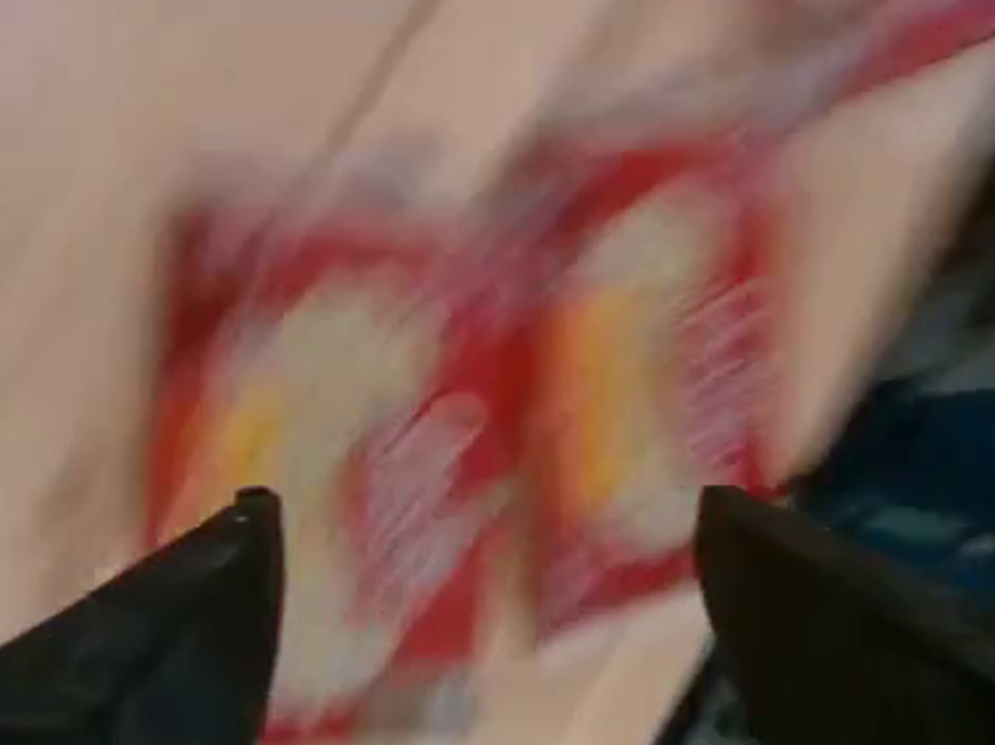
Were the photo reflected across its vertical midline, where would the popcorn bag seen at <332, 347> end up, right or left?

right

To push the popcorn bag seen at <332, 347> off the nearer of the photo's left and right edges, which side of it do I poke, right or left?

right

